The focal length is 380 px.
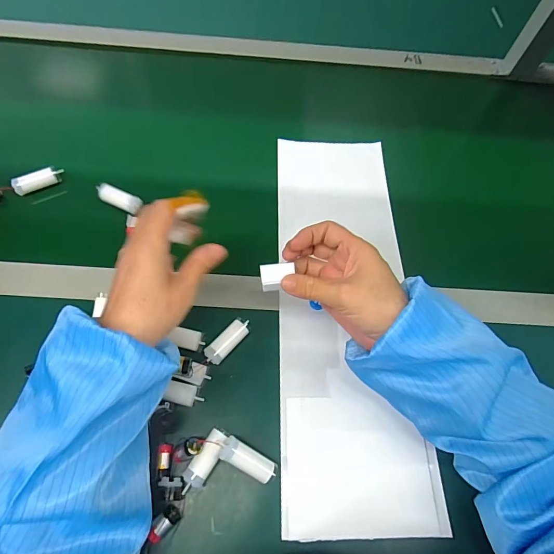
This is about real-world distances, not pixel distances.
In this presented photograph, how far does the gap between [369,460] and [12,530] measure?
28.9 centimetres

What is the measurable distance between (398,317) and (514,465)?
0.143 m

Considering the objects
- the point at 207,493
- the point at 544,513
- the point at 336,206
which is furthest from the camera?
the point at 336,206

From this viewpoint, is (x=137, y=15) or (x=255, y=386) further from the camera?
(x=137, y=15)

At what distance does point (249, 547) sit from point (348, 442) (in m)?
0.127

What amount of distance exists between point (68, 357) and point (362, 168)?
0.444 metres

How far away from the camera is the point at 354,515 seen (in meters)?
0.345

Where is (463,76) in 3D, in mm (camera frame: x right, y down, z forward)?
(325, -349, 655)

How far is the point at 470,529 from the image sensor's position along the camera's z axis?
1.078 ft

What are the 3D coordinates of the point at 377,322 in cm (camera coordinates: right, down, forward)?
(7.8, 3.5, 29.3)

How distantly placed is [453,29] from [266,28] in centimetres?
44.9

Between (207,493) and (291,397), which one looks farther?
(291,397)

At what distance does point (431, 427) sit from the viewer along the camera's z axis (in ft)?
1.031

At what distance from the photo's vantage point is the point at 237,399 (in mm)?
387

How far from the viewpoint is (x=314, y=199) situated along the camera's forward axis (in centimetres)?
52.7

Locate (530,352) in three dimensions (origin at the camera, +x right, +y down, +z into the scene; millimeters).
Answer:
(309, 91, 457)

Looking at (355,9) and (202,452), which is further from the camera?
(355,9)

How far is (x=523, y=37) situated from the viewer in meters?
0.597

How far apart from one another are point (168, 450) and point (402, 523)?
0.223 m

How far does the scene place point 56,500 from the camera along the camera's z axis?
0.236 meters

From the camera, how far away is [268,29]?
0.960 meters

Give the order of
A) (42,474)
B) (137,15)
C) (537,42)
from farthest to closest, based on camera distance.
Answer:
(137,15) > (537,42) > (42,474)

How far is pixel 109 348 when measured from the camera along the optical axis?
0.251m
